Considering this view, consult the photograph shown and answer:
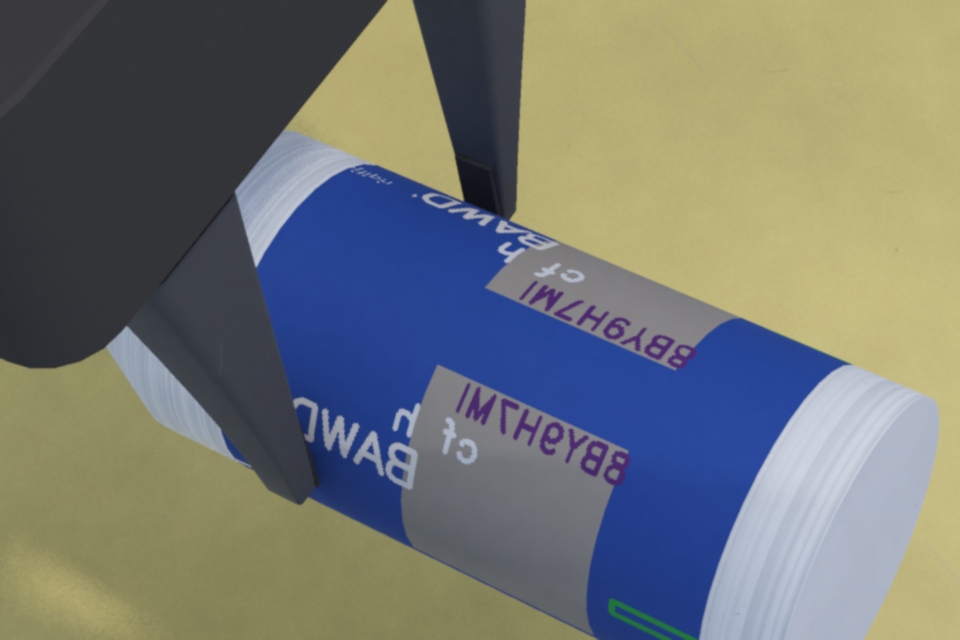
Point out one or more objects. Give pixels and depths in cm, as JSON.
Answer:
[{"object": "bottle", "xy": [566, 417], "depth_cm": 42.2}]

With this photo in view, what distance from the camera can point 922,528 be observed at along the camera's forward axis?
56.5cm

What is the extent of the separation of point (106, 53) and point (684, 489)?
0.14 meters

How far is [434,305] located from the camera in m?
0.44

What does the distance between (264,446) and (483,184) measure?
0.08m

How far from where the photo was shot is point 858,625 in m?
0.45

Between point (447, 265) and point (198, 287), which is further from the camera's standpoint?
point (447, 265)

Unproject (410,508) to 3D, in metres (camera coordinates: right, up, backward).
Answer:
(-0.013, -0.034, -0.441)

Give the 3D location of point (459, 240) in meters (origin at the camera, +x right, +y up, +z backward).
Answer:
(-0.004, 0.015, -0.447)

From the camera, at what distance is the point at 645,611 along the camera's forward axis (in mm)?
420

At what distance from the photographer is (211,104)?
34.7 cm

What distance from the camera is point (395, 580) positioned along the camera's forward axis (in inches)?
22.08

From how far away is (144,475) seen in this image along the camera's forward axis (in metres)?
0.57

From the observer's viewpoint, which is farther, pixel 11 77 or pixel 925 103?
pixel 925 103

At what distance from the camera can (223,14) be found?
34.1 centimetres

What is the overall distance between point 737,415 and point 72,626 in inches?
8.10

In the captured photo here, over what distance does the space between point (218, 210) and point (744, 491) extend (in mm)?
107

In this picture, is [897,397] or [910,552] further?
[910,552]
